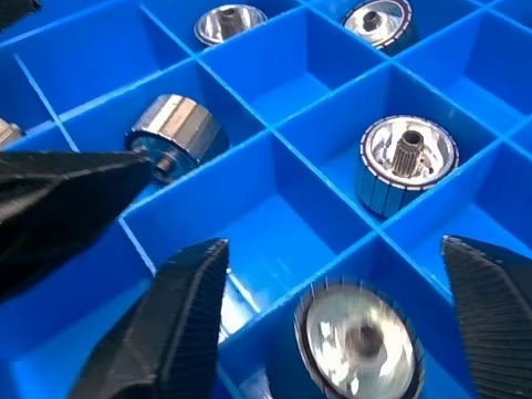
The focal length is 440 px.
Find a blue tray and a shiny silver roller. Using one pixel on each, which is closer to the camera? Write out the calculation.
Blue tray: pixel (295, 88), depth ≈ 20.7 cm
Shiny silver roller: pixel (408, 153), depth ≈ 14.9 cm
Compare the depths: 14.9 < 20.7
Closer: shiny silver roller
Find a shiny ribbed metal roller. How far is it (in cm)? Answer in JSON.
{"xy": [344, 370], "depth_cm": 9.7}
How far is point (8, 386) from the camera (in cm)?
12.7
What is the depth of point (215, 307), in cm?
8.9
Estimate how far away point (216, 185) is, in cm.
14.7
